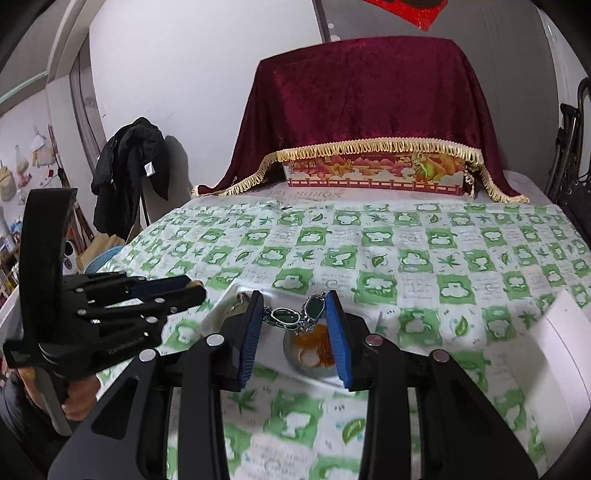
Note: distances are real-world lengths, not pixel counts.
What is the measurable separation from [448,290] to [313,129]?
36.9 cm

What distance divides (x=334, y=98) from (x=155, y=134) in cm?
82.0

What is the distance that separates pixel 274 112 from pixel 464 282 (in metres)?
0.456

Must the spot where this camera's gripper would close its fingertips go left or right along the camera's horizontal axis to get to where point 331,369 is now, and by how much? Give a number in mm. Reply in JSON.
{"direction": "right", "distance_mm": 30}

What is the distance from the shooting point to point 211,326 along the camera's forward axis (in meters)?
0.227

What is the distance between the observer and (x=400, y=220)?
1.039 feet

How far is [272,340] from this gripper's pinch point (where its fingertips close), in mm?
98

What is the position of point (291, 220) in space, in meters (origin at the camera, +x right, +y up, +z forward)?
(-0.004, 0.034, 0.377)

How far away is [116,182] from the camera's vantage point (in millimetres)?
739

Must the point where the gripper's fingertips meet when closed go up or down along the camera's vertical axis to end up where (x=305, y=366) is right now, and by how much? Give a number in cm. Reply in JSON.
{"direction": "down", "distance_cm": 6.9}

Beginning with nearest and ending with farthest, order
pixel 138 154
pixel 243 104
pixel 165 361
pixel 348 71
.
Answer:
pixel 165 361 → pixel 348 71 → pixel 243 104 → pixel 138 154

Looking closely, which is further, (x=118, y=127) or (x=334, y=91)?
(x=118, y=127)

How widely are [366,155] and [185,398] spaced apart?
45.3 cm

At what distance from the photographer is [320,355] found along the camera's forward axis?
175 millimetres

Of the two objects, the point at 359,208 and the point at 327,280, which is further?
the point at 359,208

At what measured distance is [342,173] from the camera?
45.7 cm

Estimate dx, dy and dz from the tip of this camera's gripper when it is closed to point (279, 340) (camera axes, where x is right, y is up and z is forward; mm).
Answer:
(-15, -58, 74)

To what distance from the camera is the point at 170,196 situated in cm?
110.3

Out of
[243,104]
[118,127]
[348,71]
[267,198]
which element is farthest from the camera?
[118,127]

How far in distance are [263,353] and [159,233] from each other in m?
0.399

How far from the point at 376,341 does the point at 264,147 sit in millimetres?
504

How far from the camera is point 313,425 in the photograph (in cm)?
13.2

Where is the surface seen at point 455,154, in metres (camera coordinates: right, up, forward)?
(0.292, 0.157, 0.309)

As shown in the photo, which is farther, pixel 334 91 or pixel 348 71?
pixel 334 91

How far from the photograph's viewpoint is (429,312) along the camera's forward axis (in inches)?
7.30

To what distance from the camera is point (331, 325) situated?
0.327 feet

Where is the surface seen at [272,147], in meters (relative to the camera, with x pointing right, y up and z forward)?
(-0.050, 0.221, 0.503)
